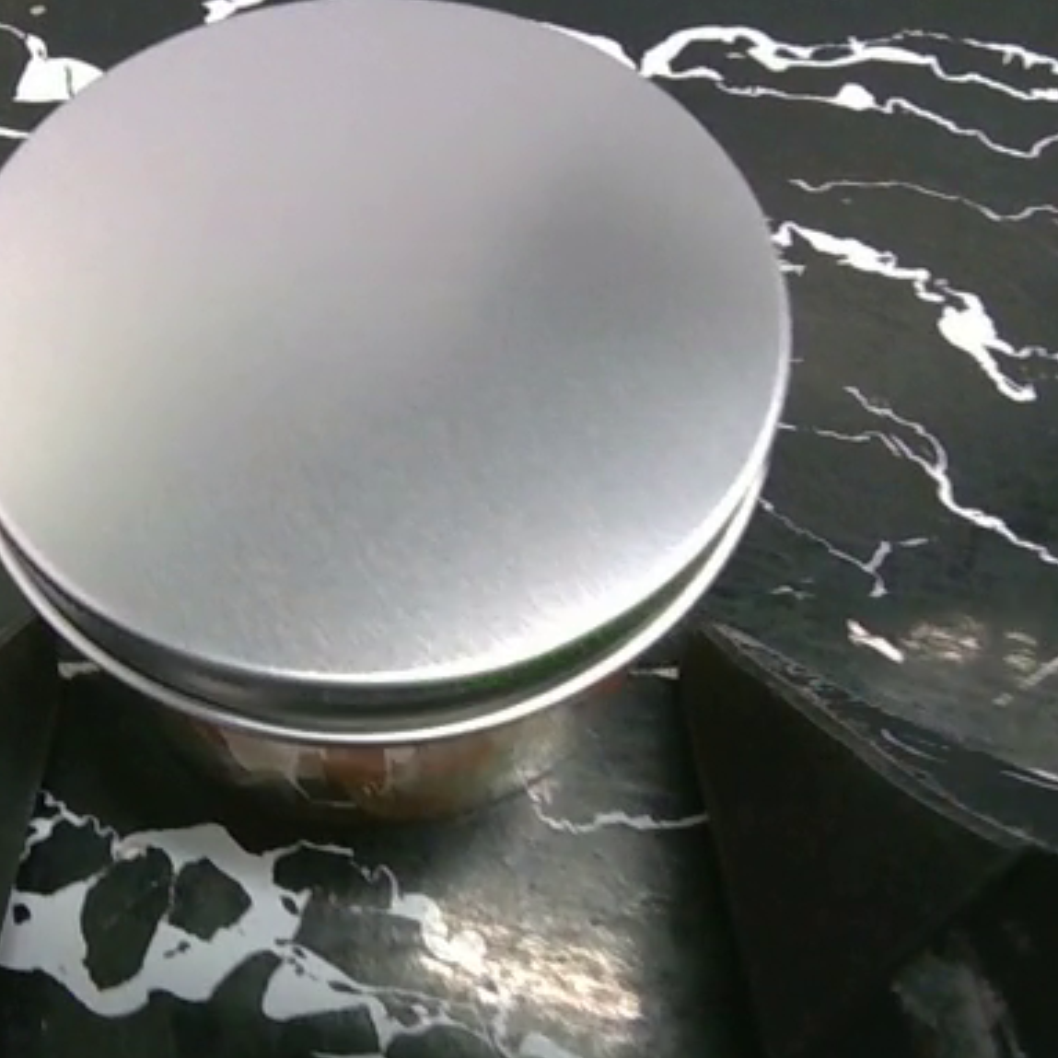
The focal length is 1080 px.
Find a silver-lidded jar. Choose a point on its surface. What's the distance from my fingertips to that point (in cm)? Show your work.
Where the fingertips would meet: at (374, 655), depth ≈ 14.9 cm
Silver-lidded jar: at (368, 324), depth ≈ 10.0 cm
Forward = object depth − fingertip depth = 10.0 − 14.9 = -4.9 cm
Right of the fingertips ≈ 0.0 cm
Down from the fingertips ≈ -3.7 cm
Distance = √(forward² + right² + down²) = √((-4.9)² + 0.0² + (-3.7)²) = 6.1 cm
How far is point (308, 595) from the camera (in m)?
0.089
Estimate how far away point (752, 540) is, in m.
0.164
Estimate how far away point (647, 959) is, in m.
0.137
